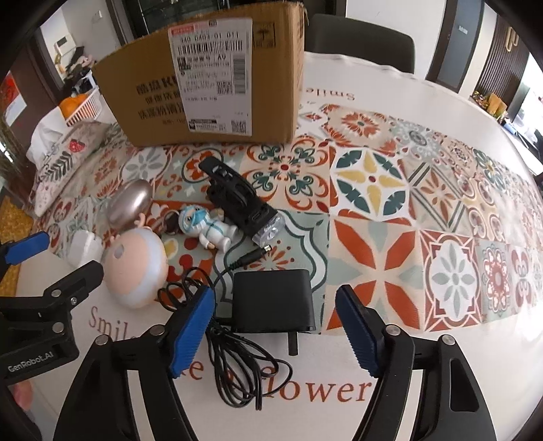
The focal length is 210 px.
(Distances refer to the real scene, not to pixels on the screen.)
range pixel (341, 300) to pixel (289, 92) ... 168 mm
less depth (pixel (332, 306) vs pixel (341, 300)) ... Pixel (341, 300)
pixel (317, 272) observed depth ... 160 mm
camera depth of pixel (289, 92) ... 153 mm
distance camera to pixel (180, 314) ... 82 mm
